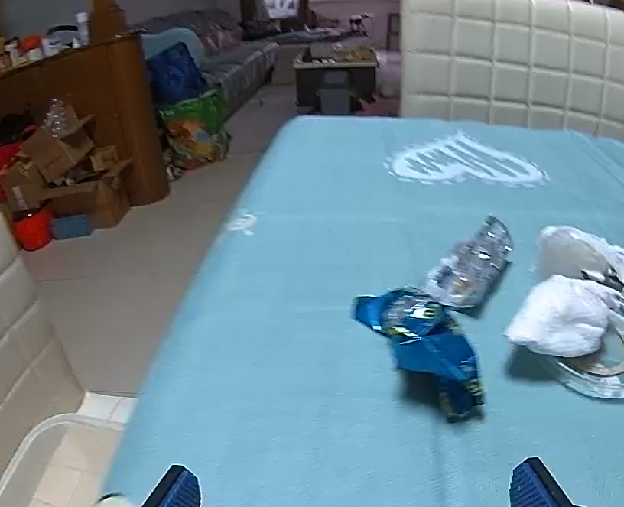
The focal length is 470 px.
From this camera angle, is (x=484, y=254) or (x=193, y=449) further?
(x=484, y=254)

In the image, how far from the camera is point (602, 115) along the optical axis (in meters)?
0.639

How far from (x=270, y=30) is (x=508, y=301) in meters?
5.716

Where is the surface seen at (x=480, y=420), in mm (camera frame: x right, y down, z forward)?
(79, 76, 200)

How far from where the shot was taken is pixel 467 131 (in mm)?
556

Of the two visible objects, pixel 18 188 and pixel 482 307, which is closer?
pixel 482 307

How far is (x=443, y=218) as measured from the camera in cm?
36.3

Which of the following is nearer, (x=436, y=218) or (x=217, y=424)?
(x=217, y=424)

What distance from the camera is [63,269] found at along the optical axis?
185.9cm

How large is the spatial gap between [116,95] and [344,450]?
219.4 cm

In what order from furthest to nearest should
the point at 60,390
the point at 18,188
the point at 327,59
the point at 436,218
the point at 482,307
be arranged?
1. the point at 327,59
2. the point at 18,188
3. the point at 60,390
4. the point at 436,218
5. the point at 482,307

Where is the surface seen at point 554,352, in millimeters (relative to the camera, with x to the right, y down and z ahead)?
(121, 46, 208)

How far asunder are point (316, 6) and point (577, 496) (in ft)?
19.851

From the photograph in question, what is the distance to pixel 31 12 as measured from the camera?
1948 millimetres

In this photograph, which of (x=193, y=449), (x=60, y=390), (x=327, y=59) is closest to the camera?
(x=193, y=449)

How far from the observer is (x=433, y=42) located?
644 millimetres

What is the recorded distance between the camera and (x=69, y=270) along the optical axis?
1.844 meters

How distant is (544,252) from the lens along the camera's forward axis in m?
0.260

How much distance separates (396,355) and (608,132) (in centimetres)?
67.7

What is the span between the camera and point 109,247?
6.418 feet

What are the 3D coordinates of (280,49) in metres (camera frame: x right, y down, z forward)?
(-0.348, -2.072, 4.429)

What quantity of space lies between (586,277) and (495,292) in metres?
0.060

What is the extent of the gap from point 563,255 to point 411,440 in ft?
0.503
